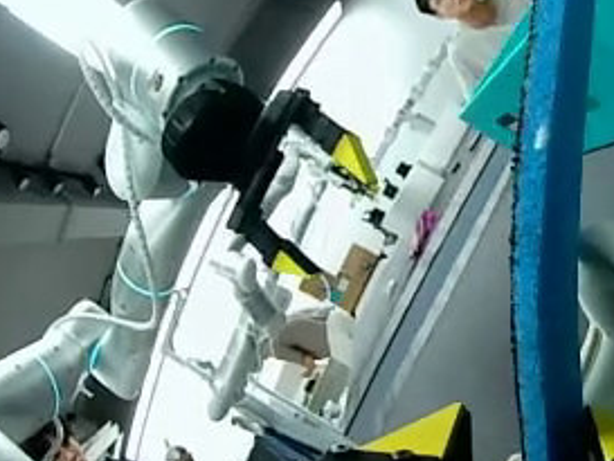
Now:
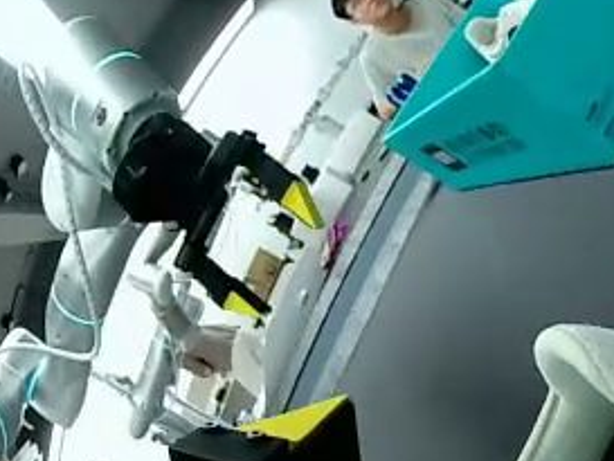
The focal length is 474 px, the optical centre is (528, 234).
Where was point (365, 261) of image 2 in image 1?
[452, 249]
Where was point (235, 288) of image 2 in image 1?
[284, 250]
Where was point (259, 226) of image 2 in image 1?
[353, 221]
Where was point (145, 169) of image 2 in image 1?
[190, 122]
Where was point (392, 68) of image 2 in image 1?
[481, 62]
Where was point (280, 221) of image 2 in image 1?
[373, 216]
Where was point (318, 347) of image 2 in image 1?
[401, 334]
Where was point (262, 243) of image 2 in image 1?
[356, 239]
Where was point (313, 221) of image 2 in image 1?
[370, 175]
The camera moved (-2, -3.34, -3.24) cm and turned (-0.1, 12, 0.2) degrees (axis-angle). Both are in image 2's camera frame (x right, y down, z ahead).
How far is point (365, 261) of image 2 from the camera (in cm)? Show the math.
Match in image 1: (452, 249)
Lens distortion: too large to triangulate
Depth ~ 108.9 cm
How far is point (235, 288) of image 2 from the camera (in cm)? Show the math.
Match in image 1: (284, 250)
Lens distortion: too large to triangulate
Depth ~ 33.6 cm
